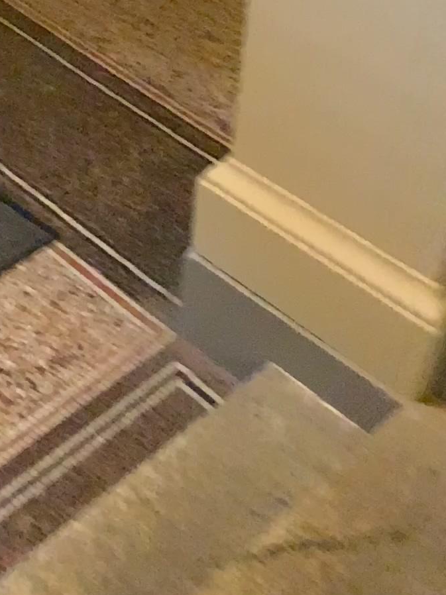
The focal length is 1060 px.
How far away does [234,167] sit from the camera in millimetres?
2174

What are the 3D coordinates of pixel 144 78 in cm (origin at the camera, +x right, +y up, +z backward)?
(-25, 70, -338)

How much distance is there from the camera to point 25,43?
348cm

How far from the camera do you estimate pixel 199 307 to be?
247cm

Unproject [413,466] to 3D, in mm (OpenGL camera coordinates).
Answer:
(356, -317, -2029)

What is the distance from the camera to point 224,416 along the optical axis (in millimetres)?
2262

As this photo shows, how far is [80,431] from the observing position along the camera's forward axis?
2373 millimetres

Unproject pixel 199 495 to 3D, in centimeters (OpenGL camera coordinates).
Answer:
(-5, -40, -212)

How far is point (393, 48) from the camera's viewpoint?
5.80 ft

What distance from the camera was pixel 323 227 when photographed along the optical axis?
2100 millimetres

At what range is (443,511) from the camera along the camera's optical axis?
1.95 metres

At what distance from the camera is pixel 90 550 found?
2005mm
